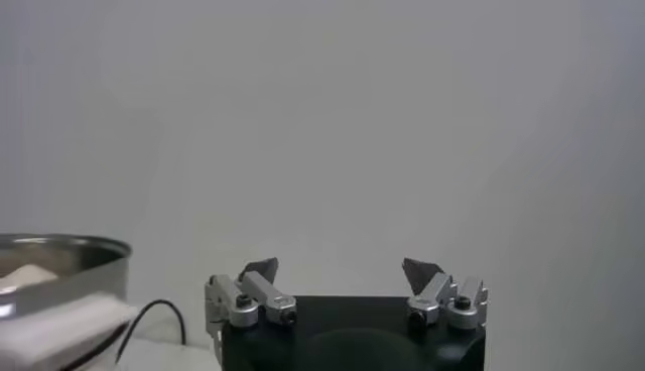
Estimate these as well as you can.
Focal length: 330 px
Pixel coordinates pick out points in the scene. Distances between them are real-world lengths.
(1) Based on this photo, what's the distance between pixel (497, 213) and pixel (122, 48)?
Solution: 74.0 cm
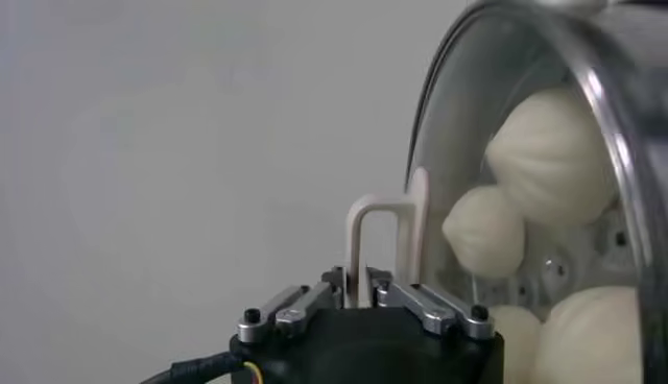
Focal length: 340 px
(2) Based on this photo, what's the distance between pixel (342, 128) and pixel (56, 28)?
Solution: 43.9 cm
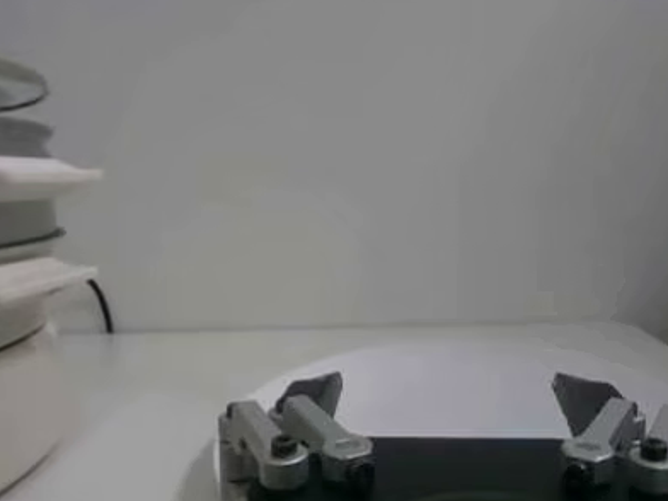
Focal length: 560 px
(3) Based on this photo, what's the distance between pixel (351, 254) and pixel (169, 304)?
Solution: 23.1 cm
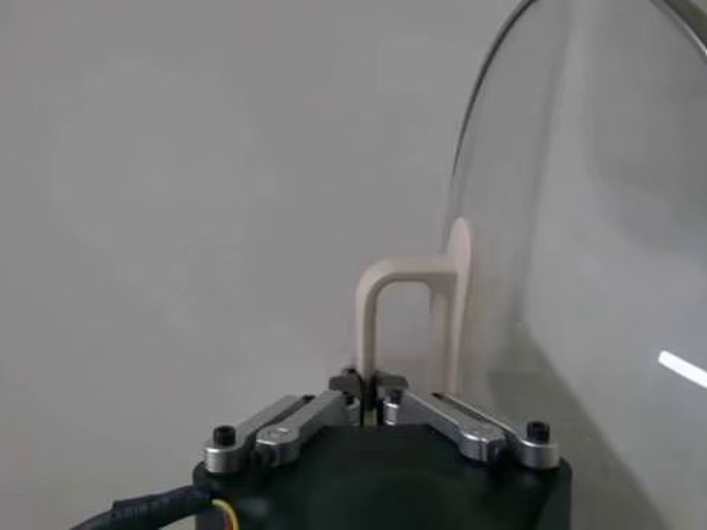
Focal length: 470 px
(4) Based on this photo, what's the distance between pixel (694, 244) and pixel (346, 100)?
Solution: 38.5 cm
